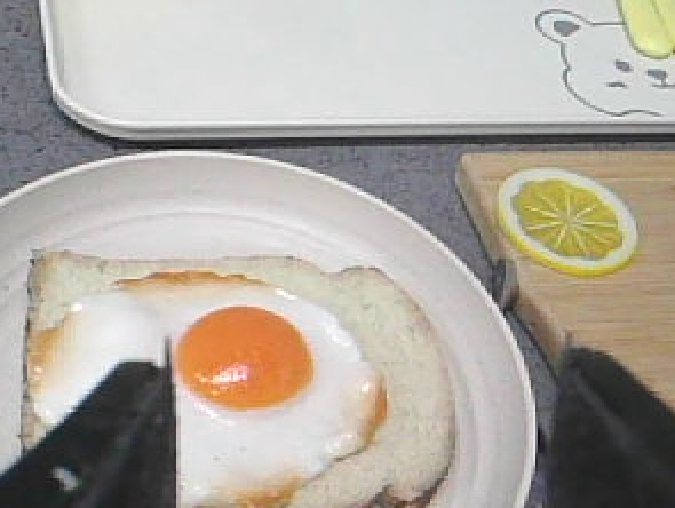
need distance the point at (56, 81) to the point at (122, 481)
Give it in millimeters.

approx. 374 mm

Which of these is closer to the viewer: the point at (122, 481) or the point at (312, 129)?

the point at (122, 481)

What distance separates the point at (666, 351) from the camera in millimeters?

approx. 407 mm

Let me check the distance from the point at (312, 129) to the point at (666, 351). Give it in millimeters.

approx. 167 mm

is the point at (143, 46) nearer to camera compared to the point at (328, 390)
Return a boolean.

false

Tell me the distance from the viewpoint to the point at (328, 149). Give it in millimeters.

approx. 476 mm

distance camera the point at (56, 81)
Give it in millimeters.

approx. 448 mm

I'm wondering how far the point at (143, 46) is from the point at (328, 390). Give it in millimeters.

approx. 214 mm

